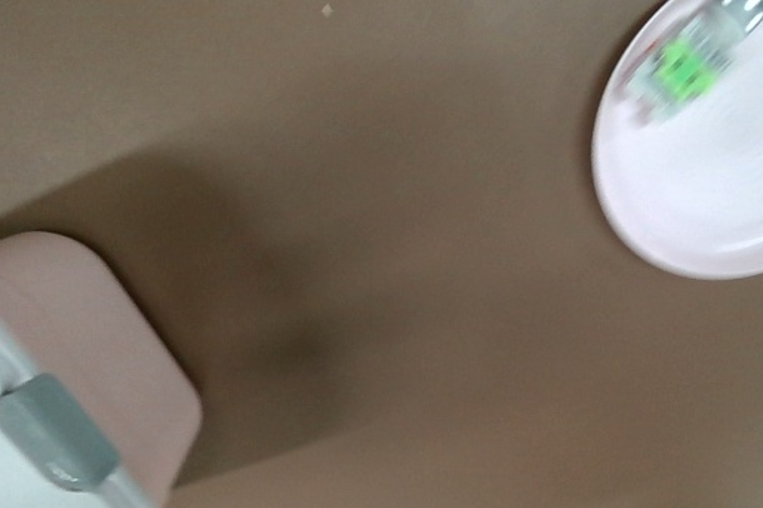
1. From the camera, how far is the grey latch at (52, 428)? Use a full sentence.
The grey latch at (52, 428) is at a depth of 29.0 centimetres.
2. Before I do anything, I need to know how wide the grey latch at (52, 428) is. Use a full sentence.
The grey latch at (52, 428) measures 3.6 centimetres across.
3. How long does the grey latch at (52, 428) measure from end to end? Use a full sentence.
Physically, the grey latch at (52, 428) is about 6.5 centimetres in length.
